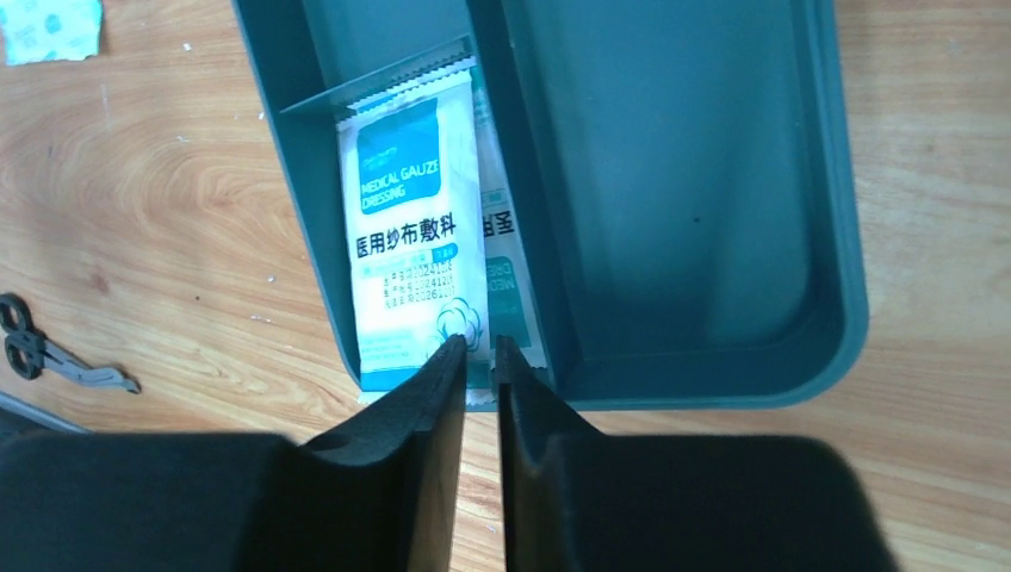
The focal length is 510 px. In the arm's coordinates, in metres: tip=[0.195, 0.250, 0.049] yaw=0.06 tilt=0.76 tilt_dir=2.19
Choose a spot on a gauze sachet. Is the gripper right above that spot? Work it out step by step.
Gauze sachet: pixel (409, 149)
Where the gripper would land: (508, 331)
Error right in the image ~ -0.035 m
Error up in the image ~ 0.056 m
Image right, in the arm's axes = (cos(yaw), sin(yaw)) = (cos(0.06), sin(0.06)) = (0.998, 0.060)
Image up, in the arm's axes = (-sin(yaw), cos(yaw)) = (-0.060, 0.998)
Move = error right * image right + error up * image up = -0.035 * (0.998, 0.060) + 0.056 * (-0.060, 0.998) = (-0.038, 0.054) m
Goal = tip + move = (0.195, 0.250) + (-0.038, 0.054) = (0.157, 0.304) m
Length of the move = sqrt((-0.038)**2 + 0.054**2) = 0.066 m
Lined up (within 0.02 m)? 0.066 >= 0.02, so no
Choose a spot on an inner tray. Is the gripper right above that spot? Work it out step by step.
Inner tray: pixel (668, 112)
Where the gripper would land: (508, 331)
Error right in the image ~ 0.043 m
Error up in the image ~ 0.067 m
Image right, in the arm's axes = (cos(yaw), sin(yaw)) = (cos(0.06), sin(0.06)) = (0.998, 0.060)
Image up, in the arm's axes = (-sin(yaw), cos(yaw)) = (-0.060, 0.998)
Move = error right * image right + error up * image up = 0.043 * (0.998, 0.060) + 0.067 * (-0.060, 0.998) = (0.039, 0.069) m
Goal = tip + move = (0.195, 0.250) + (0.039, 0.069) = (0.234, 0.319) m
Length of the move = sqrt(0.039**2 + 0.069**2) = 0.079 m
Lined up (within 0.02 m)? 0.079 >= 0.02, so no
